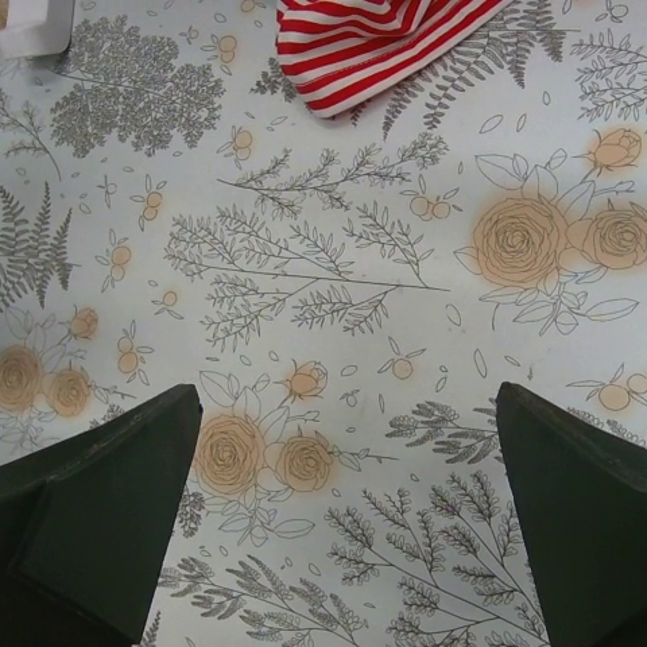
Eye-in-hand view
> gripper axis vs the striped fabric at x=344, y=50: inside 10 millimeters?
no
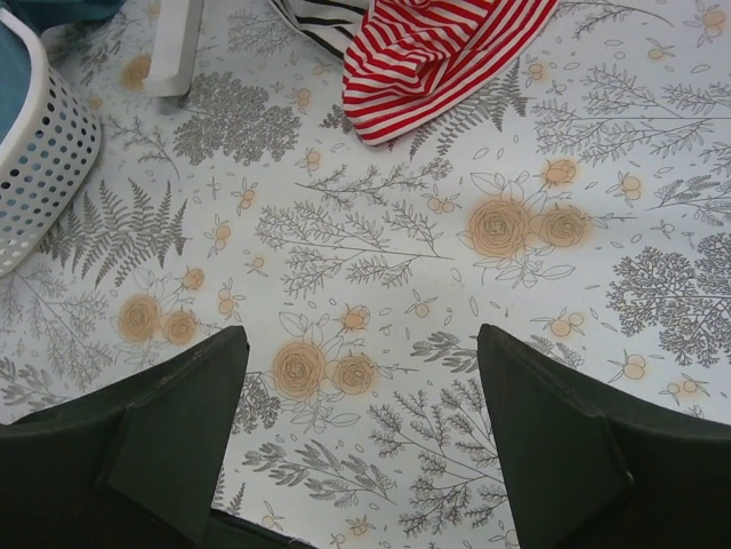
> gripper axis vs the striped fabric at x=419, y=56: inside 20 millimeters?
no
